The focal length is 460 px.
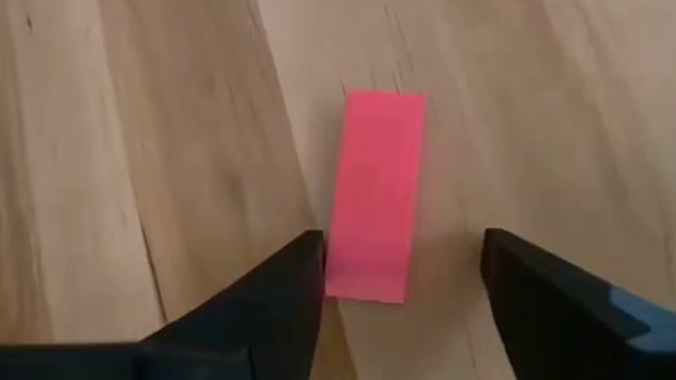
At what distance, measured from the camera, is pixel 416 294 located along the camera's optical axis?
0.331 feet

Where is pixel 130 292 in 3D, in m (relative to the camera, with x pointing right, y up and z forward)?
(-0.048, -0.023, 0.109)

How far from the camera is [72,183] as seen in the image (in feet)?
0.372

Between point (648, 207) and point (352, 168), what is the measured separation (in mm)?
65

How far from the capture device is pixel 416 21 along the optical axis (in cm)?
10.6

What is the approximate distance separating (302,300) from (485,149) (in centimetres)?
5.3

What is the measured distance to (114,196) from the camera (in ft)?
0.367

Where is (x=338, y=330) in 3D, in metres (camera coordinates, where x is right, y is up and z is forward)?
(0.000, -0.031, 0.103)

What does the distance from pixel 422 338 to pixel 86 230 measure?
0.269ft

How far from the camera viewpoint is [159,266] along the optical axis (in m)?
0.109

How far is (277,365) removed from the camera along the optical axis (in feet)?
0.230

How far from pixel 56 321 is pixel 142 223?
3.0cm

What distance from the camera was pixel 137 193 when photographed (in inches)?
4.38

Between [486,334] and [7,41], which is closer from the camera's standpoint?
[486,334]

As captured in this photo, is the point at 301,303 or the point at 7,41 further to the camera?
the point at 7,41

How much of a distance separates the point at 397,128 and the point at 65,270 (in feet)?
0.277

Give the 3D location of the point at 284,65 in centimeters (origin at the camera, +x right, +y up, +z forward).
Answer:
(-1.3, 3.0, 10.9)

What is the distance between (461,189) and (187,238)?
2.52 inches

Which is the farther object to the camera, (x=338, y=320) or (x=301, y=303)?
(x=338, y=320)

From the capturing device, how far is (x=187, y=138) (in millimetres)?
111

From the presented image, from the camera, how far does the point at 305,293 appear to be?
8.4cm
